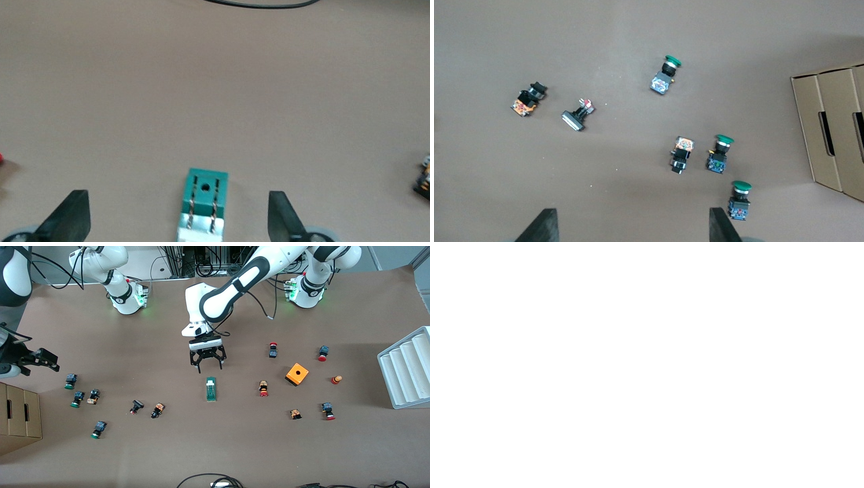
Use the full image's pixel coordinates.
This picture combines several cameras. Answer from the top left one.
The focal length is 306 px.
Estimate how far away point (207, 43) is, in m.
0.483
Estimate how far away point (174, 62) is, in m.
0.458
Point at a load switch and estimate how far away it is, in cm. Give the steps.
Pixel: (202, 218)
Endpoints: (178, 224), (223, 229)
Size in the image = sqrt((223 - 178)^2 + (229 - 224)^2) = 45 px
Actual size ≈ 4.3 cm
Depth = focal length * actual size / size in the image = 306 * 4.3 / 45 = 29.2 cm
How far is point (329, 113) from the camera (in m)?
0.403
